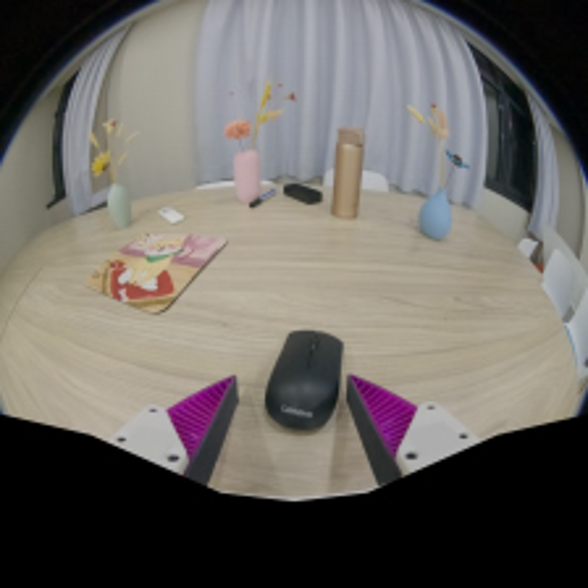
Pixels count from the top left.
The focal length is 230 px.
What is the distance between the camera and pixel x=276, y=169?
about 1.038 metres
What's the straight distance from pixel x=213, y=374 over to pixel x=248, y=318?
about 0.081 metres
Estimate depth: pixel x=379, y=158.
about 0.994 metres
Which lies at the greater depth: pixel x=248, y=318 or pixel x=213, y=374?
pixel x=248, y=318
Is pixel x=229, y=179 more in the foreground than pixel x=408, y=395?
no
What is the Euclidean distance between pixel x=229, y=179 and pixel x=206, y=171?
about 0.151 metres
